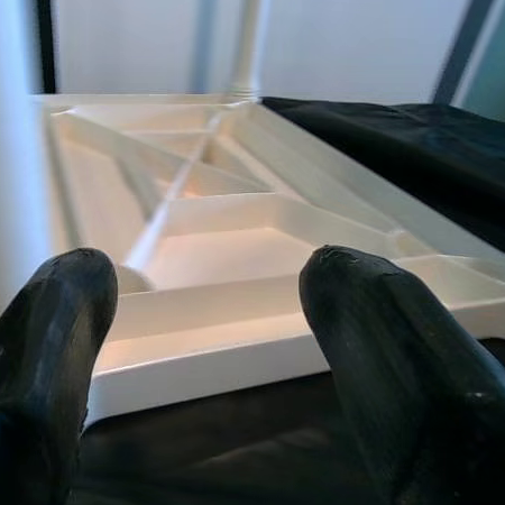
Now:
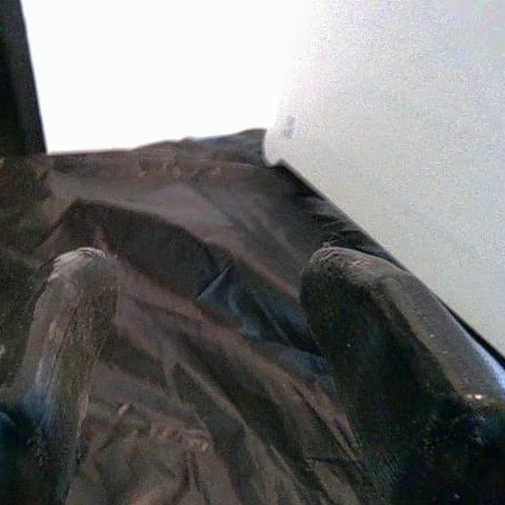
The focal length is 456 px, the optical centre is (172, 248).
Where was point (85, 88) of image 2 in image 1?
[98, 35]
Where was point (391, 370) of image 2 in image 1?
on the gripper
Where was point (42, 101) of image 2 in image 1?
[55, 44]
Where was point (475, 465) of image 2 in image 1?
on the gripper
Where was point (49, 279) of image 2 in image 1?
on the gripper
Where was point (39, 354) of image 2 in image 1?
on the gripper
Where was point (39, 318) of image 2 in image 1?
on the gripper
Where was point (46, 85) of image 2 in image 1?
[61, 29]
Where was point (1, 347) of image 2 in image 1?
on the gripper
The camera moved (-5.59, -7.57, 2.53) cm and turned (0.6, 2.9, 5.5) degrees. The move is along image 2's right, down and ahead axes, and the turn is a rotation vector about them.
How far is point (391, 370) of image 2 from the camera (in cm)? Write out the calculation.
In image 1: it moves with the camera, so can't triangulate
Depth by eye ≈ 6.9 cm
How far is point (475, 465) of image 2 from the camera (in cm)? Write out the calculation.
In image 1: it moves with the camera, so can't triangulate
Depth by eye ≈ 5.6 cm
